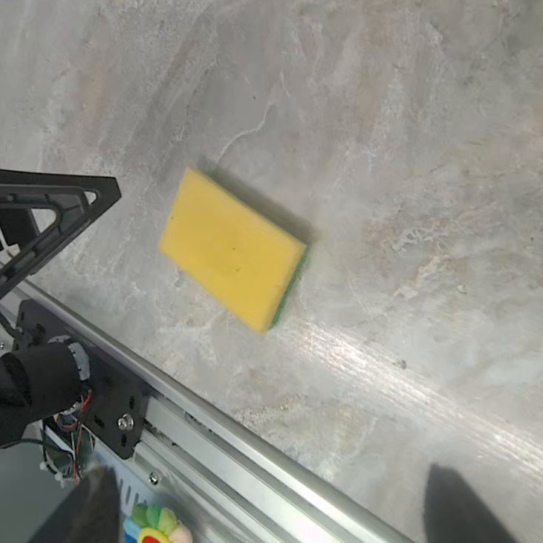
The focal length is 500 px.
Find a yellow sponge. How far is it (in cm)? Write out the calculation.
Pixel: (226, 246)
Edges: (202, 285), (253, 211)
Size in pixels = sqrt((253 - 202)**2 + (285 - 211)**2) = 90 px
True size ~ 6.8 cm
Distance = focal length * true size / size in pixels = 500 * 6.8 / 90 = 37.8 cm
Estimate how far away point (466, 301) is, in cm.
29.6
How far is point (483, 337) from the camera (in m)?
0.292
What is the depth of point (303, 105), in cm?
35.8
